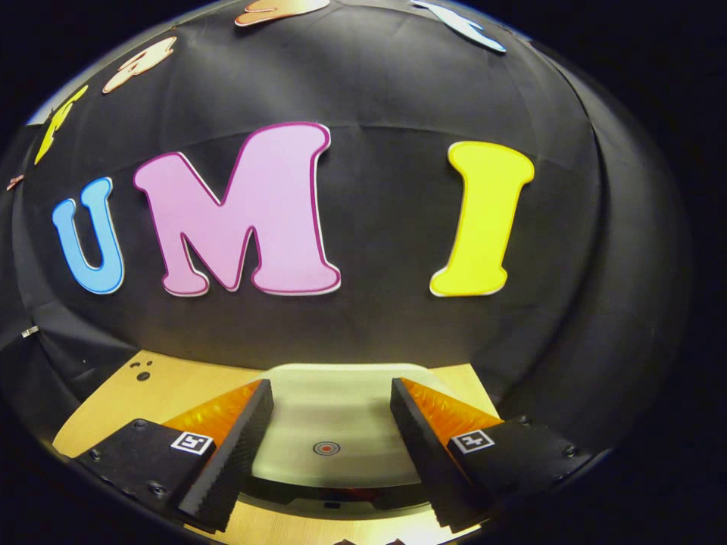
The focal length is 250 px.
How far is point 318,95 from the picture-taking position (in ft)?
0.829

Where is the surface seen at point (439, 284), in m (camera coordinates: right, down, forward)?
(0.134, 0.022, 0.411)

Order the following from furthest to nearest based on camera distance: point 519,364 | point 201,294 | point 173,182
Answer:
point 519,364 → point 201,294 → point 173,182

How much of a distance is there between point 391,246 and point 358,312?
15.0 centimetres

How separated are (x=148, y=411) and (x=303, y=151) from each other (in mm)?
833

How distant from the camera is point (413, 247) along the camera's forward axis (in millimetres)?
376

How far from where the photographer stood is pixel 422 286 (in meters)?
0.414

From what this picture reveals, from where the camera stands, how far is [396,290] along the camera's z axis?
1.361 ft

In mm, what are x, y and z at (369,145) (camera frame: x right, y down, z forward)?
(15, -197, 294)

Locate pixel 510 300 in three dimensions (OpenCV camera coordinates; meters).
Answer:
(0.313, 0.064, 0.447)

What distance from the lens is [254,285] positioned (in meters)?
0.394

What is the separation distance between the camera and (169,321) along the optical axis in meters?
0.450

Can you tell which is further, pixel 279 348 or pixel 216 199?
pixel 279 348

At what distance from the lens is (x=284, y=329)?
45.8cm

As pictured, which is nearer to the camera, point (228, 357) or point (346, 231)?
point (346, 231)

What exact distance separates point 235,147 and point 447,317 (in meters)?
0.500

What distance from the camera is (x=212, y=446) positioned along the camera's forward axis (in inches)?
2.06

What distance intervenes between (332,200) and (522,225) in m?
0.332

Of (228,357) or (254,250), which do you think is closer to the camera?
(254,250)

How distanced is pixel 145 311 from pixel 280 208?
1.631 feet

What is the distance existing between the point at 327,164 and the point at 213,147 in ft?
0.604

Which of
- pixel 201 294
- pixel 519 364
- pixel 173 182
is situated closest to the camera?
pixel 173 182

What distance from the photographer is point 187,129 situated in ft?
0.812
